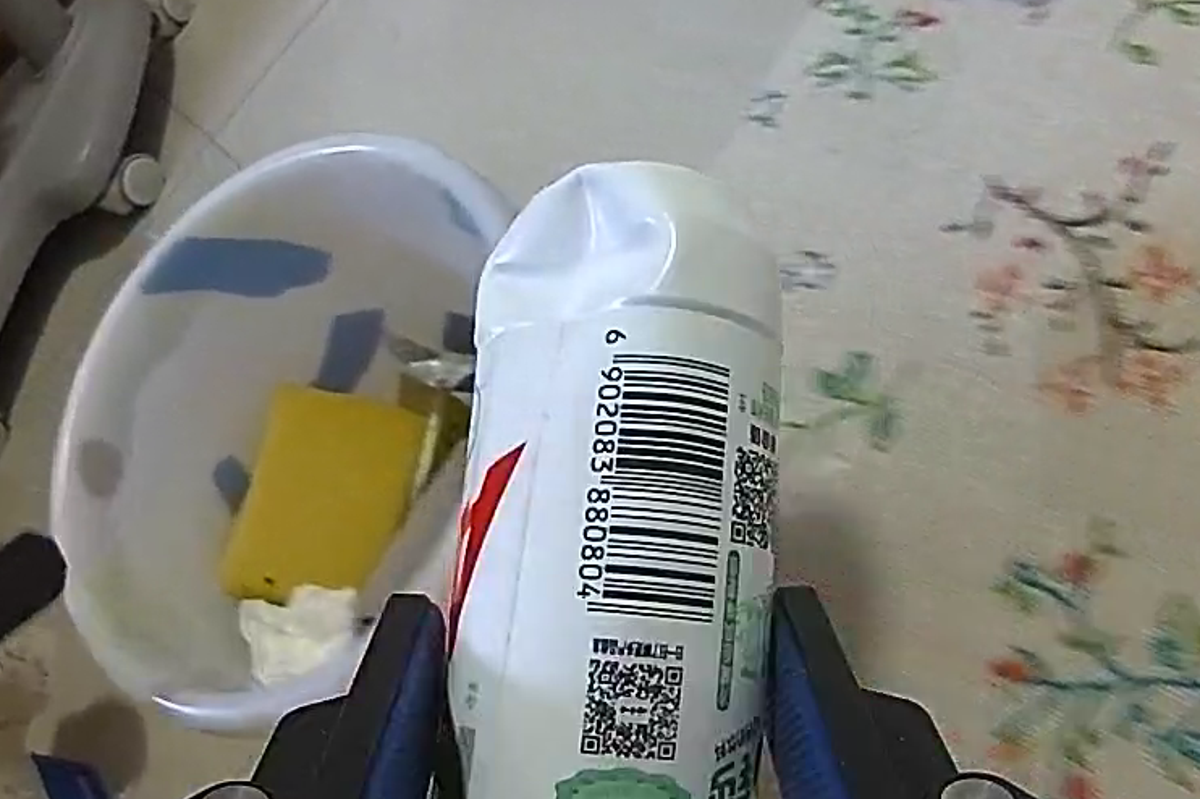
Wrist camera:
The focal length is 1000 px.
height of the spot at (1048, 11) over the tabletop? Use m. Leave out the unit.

0.000

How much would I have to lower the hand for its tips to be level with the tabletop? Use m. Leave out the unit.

0.047

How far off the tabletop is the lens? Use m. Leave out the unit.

0.163

